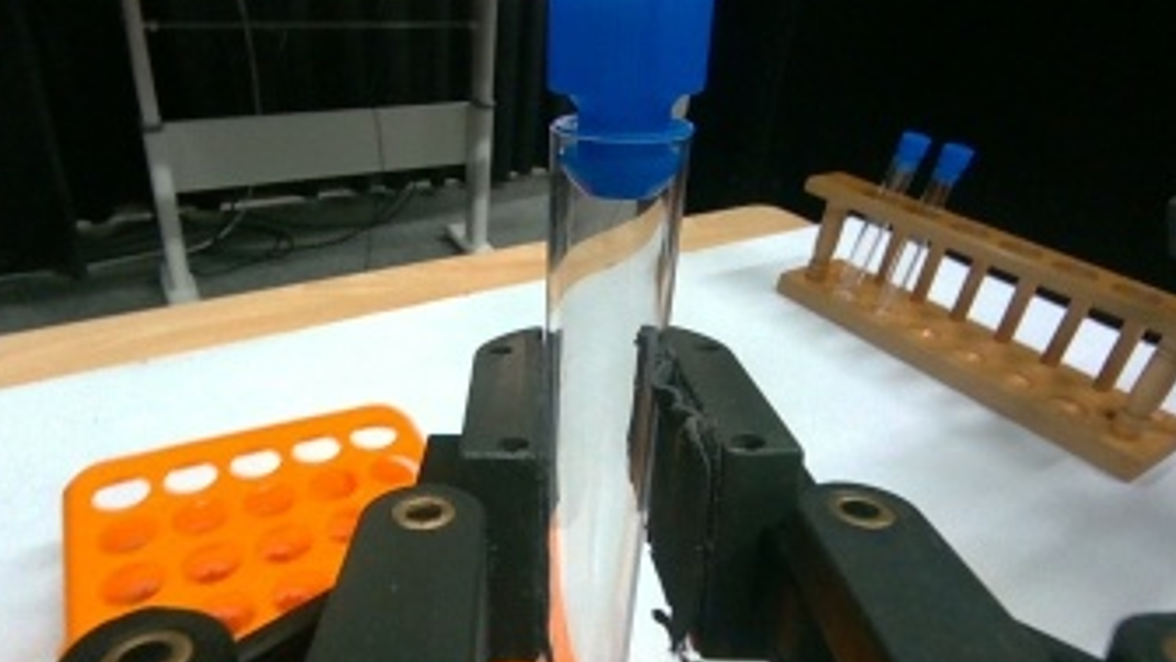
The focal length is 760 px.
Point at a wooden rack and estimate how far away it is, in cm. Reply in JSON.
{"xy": [1104, 422], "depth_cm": 40.9}
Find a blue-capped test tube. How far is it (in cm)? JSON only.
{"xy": [915, 145], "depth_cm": 45.8}
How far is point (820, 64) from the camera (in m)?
1.30
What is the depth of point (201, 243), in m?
1.97
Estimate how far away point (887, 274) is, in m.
0.53
